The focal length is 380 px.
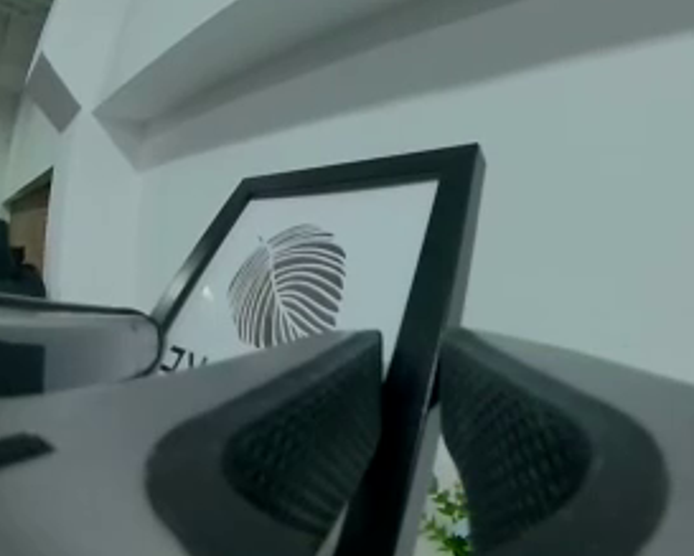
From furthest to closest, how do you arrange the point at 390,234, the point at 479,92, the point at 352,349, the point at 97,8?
the point at 97,8
the point at 479,92
the point at 390,234
the point at 352,349

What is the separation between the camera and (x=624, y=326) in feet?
1.068

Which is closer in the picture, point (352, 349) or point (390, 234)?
point (352, 349)

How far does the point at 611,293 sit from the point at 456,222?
292 mm

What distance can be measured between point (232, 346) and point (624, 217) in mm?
349

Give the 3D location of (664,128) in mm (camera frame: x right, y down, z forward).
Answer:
(301, -121, 268)

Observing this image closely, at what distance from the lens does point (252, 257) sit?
0.605 feet

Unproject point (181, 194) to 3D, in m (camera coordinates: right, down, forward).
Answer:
(-0.390, -0.176, 0.869)

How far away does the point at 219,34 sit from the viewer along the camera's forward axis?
1.777 ft

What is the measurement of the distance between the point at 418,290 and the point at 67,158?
4.114ft

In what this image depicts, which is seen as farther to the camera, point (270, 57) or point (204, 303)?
point (270, 57)

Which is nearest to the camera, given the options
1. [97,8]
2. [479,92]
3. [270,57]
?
[479,92]

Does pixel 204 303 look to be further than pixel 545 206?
No

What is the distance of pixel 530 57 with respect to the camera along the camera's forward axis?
13.42 inches

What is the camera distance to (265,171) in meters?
0.654

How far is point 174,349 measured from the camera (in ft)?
0.623

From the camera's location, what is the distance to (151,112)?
0.960 m

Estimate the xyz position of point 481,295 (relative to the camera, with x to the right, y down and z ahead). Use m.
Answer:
(0.147, 0.024, 0.419)

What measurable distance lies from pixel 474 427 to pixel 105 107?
3.837 feet

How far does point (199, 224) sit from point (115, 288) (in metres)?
0.445

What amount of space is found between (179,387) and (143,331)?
0.101 m

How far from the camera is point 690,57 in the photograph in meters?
0.233

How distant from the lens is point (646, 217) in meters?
0.296
